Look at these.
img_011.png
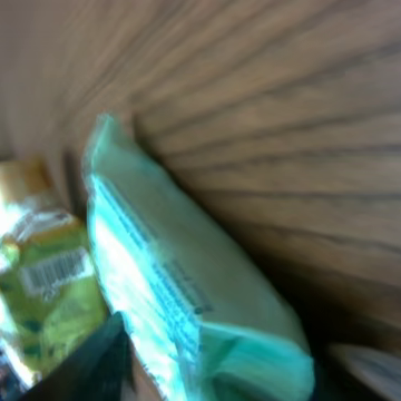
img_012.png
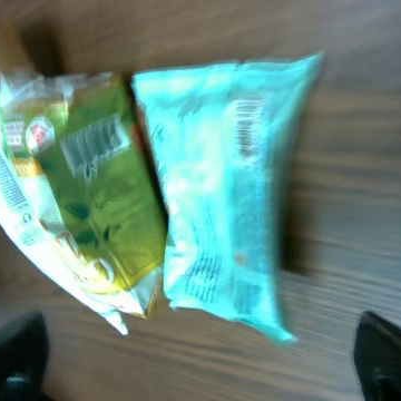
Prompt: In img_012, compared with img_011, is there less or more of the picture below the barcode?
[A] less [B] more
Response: B

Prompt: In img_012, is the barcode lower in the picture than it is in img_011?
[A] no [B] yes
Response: A

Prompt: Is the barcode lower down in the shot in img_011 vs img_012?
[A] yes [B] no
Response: A

